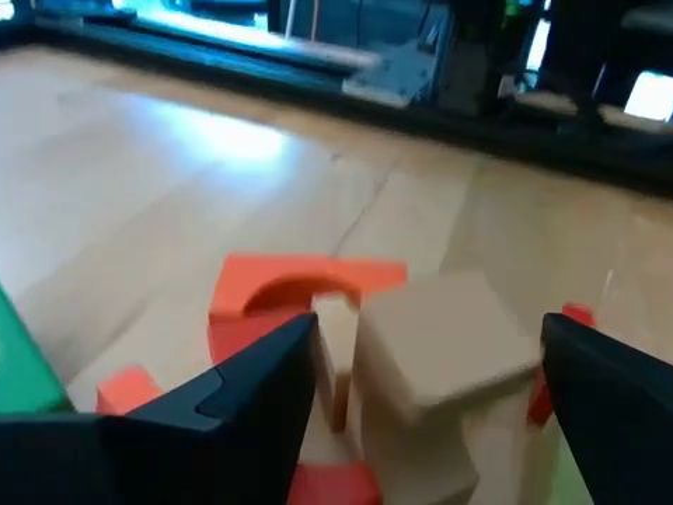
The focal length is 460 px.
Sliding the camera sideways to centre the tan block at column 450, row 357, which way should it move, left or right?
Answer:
right
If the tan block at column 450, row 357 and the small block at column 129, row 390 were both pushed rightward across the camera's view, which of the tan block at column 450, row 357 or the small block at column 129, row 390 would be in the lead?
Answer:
the tan block
